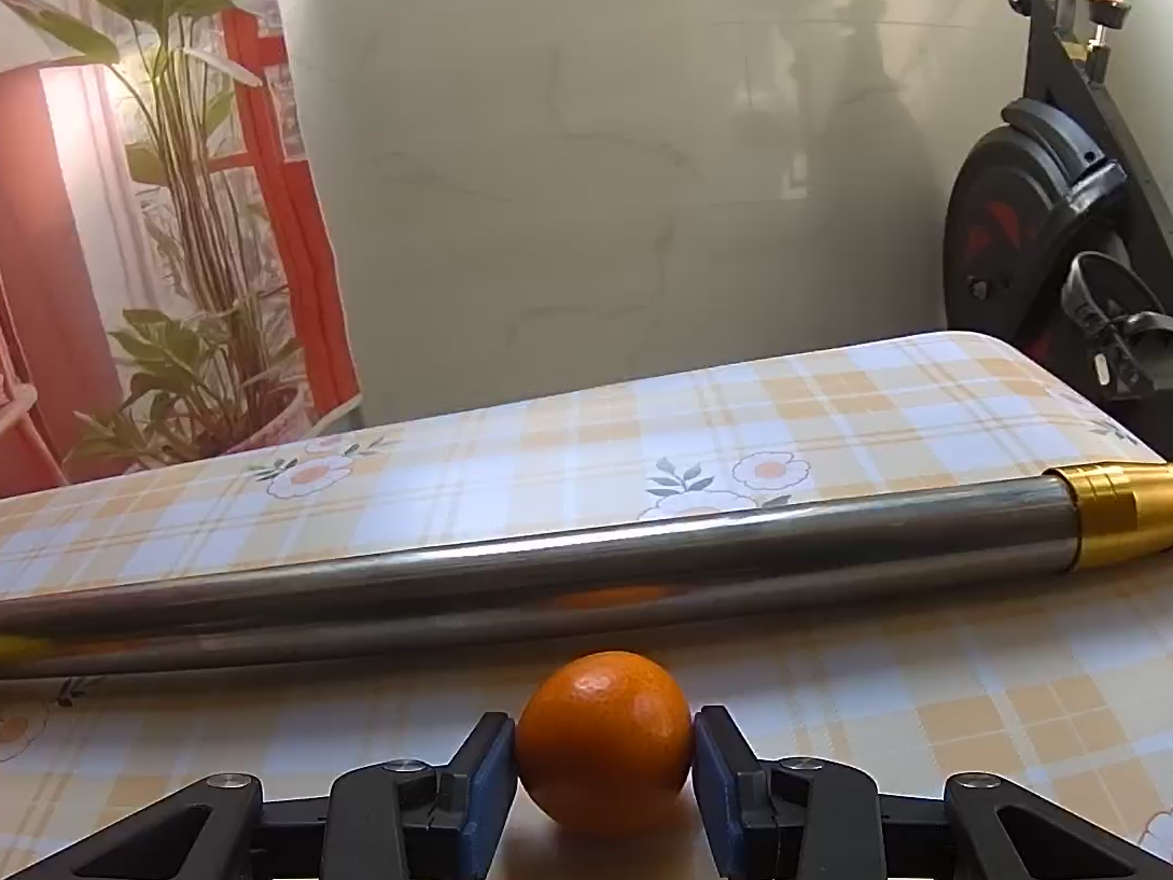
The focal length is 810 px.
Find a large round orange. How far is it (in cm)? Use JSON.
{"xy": [604, 742], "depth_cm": 12.6}
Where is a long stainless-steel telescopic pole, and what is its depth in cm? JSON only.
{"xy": [534, 570], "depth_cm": 20.1}
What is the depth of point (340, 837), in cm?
7.8
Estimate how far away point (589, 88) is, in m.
1.09
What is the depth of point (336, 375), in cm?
113.3
